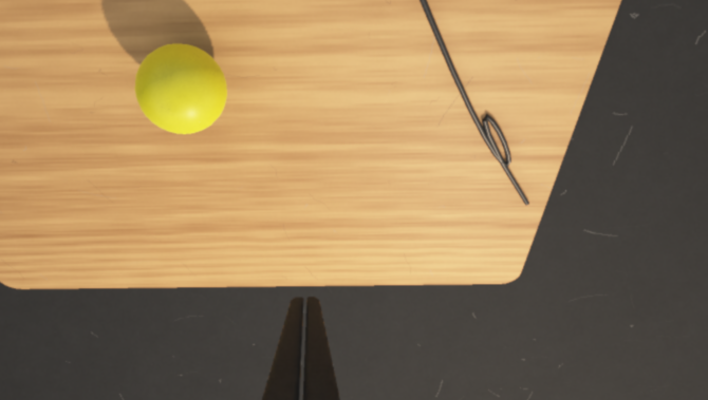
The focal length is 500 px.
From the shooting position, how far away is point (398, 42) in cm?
25.1

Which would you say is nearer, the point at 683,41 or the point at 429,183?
the point at 683,41

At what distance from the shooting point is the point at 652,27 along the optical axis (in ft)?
0.823

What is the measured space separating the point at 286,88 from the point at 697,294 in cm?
36.2

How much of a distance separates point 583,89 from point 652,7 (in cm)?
4.7

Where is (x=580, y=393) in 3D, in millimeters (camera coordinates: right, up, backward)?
(229, -195, -515)

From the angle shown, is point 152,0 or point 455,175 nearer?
point 152,0

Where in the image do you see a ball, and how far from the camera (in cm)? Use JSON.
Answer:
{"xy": [181, 89], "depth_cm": 22.1}

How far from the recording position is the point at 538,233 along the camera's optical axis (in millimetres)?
351

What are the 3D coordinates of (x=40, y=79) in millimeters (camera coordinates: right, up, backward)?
(-165, 64, -258)

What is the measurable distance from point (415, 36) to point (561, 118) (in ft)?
0.327

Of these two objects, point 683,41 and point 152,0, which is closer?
point 152,0

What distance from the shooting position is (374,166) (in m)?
0.304

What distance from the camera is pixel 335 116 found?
0.279m

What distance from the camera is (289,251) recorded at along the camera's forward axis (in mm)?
356

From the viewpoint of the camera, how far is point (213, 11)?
0.236 meters

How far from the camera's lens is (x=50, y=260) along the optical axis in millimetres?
356

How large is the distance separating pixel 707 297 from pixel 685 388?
0.163 meters
